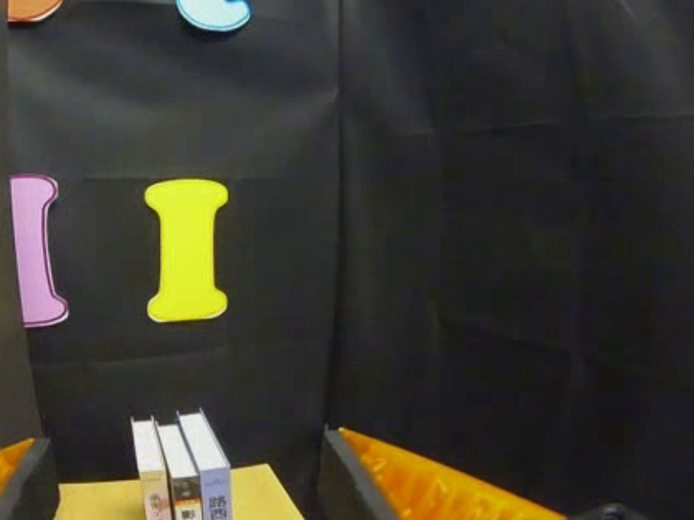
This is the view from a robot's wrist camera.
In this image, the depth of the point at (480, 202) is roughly 79 cm.
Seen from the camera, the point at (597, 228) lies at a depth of 63 cm.
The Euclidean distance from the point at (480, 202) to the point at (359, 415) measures 54 cm.
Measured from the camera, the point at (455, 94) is 80 cm away.
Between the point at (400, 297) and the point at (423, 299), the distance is 6 cm.
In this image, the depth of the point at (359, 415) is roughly 104 cm.
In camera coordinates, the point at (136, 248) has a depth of 88 cm.
